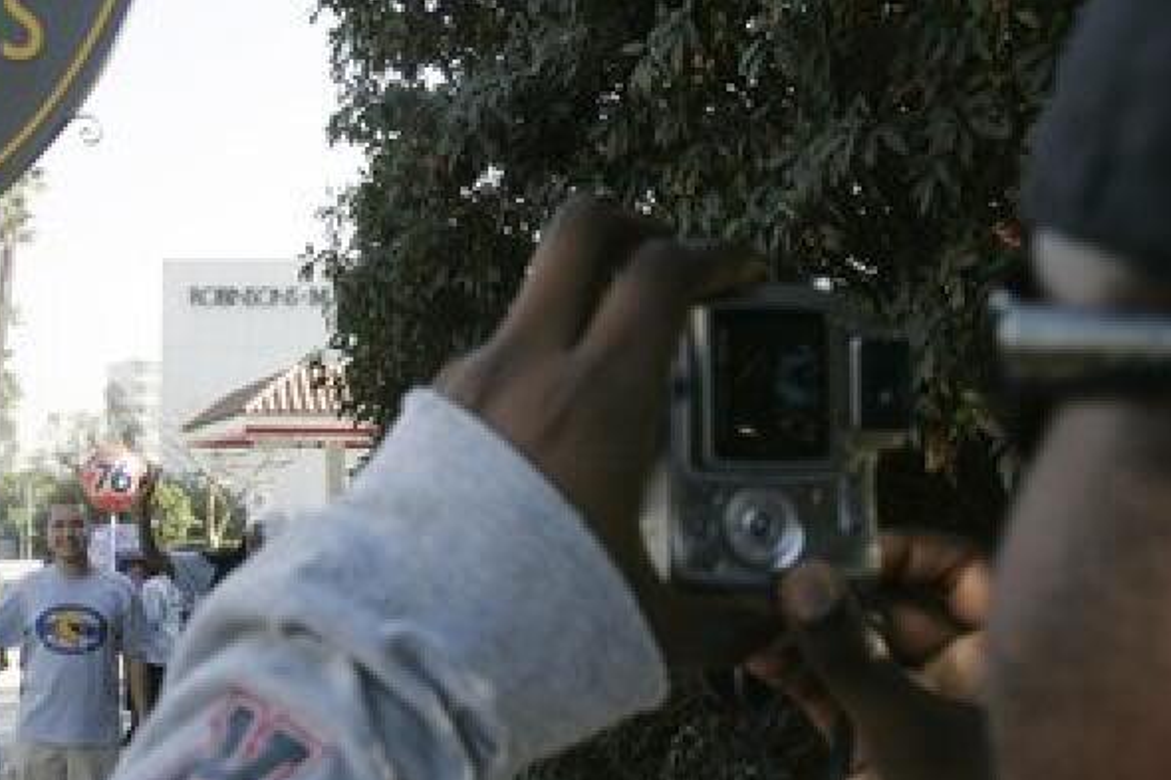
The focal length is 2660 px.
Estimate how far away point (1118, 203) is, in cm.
60.2
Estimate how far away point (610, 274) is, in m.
0.763
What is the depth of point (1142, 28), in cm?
59.5
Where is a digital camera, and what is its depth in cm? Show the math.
Pixel: (775, 439)
Edge pixels: (711, 586), (836, 296)
Apparent size = √((836 - 711)² + (586 - 296)²) = 316 px
True size ≈ 9.6 cm
Depth = focal length · true size / apparent size = 2660 · 9.6 / 316 = 80.8 cm
